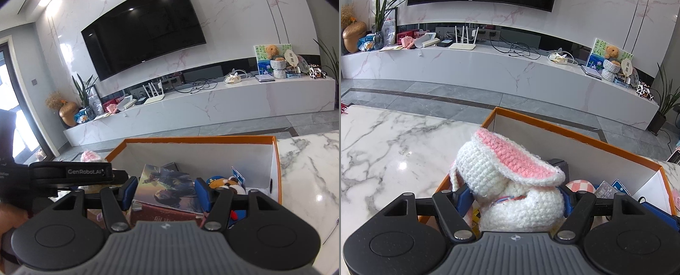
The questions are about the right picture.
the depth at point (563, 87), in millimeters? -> I'd estimate 1232 millimeters.
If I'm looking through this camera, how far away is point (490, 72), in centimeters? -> Roughly 123.6 centimeters from the viewpoint.
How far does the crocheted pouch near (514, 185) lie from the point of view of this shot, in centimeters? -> It's about 10.9 centimeters away.
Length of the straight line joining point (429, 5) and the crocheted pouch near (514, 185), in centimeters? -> I get 171.6 centimeters.
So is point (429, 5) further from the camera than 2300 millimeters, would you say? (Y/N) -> N
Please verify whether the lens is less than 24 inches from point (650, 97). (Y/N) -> N
